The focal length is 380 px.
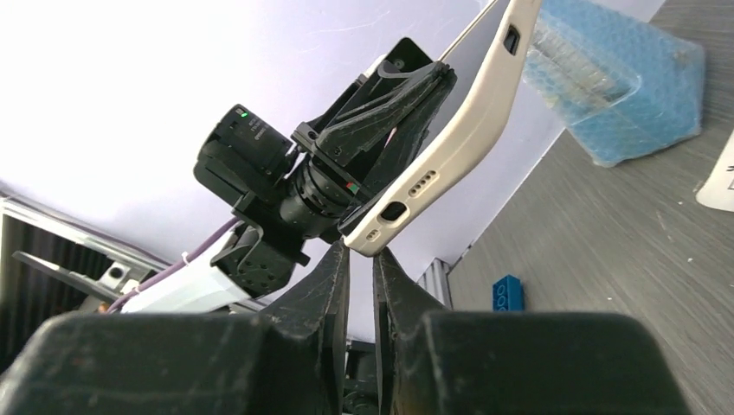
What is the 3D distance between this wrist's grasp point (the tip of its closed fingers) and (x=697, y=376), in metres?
0.267

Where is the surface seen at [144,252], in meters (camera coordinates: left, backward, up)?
(0.478, -0.790, -0.094)

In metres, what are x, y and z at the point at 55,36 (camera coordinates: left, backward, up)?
(0.503, -0.596, 0.277)

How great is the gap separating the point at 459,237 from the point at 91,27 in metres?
0.720

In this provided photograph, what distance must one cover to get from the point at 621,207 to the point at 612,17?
0.595 ft

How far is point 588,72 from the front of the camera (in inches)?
13.46

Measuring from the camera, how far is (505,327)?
0.034 meters

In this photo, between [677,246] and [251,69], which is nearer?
[677,246]

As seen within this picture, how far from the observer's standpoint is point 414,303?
0.085 meters

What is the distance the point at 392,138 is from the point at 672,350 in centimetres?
26.9

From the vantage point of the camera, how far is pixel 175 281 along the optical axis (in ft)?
1.235

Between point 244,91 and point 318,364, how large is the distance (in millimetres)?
634

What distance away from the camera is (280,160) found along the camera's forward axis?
288mm

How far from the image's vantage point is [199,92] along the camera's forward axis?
0.627 metres

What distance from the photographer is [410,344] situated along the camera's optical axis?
0.144 feet

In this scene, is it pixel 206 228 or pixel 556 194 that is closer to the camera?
pixel 556 194

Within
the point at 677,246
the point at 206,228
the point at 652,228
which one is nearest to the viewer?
the point at 677,246

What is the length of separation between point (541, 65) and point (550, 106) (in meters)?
0.053

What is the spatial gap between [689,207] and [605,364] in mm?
374

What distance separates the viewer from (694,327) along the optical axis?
267mm

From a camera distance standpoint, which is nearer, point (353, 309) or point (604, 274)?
point (604, 274)

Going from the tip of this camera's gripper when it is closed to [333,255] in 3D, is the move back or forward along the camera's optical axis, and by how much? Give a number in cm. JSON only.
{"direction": "back", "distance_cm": 2.5}

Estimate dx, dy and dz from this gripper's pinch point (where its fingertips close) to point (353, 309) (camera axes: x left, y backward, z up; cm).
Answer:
(3.1, -67.7, -20.7)

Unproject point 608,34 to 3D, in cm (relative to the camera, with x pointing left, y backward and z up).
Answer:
(-21.8, -33.6, 15.9)

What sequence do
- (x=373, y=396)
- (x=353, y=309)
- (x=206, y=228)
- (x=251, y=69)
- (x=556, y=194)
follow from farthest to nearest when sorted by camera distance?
1. (x=353, y=309)
2. (x=206, y=228)
3. (x=251, y=69)
4. (x=556, y=194)
5. (x=373, y=396)

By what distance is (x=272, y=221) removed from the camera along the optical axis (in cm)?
31.2

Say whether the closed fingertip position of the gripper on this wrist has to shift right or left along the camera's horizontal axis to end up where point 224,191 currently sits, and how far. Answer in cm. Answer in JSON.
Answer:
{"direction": "left", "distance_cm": 11.4}
